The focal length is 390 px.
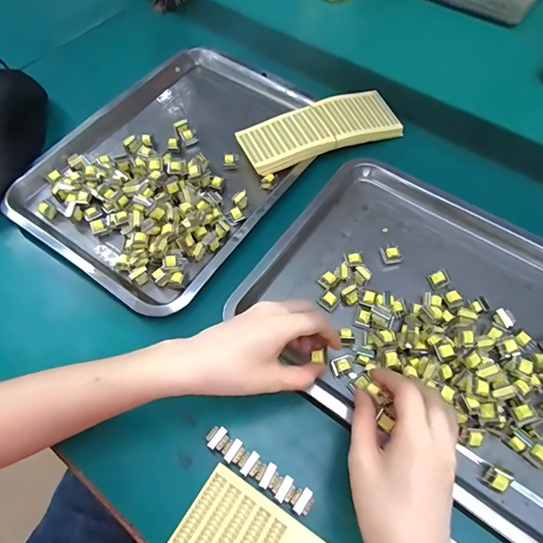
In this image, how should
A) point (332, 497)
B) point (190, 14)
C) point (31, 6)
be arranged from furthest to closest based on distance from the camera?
point (31, 6)
point (190, 14)
point (332, 497)

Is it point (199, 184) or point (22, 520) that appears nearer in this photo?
point (199, 184)

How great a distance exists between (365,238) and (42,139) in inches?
17.53

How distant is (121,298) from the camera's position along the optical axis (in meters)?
0.397

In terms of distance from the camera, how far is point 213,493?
1.093 ft

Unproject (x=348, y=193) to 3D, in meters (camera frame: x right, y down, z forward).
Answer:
(0.096, -0.098, 0.484)

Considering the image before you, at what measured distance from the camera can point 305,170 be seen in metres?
0.490

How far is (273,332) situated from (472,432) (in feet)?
0.674

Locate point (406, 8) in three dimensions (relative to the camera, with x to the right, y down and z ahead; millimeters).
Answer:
(263, -515, 756)

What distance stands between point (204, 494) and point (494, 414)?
0.260m

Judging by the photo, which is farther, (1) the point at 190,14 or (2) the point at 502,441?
(1) the point at 190,14

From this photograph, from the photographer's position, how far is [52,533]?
48.4 centimetres

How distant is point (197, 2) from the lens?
2.357 ft

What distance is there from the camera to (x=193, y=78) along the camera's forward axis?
59.9 cm

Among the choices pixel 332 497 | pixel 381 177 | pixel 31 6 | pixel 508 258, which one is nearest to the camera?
pixel 332 497

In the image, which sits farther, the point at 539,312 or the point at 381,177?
the point at 381,177

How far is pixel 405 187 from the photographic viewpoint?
1.602ft

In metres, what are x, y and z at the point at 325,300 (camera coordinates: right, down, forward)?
(0.057, 0.030, 0.406)

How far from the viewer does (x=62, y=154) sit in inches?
19.58

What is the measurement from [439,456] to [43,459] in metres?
0.570

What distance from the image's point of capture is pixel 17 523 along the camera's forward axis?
0.532m

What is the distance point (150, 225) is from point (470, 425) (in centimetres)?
37.4

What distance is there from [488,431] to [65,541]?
499 millimetres
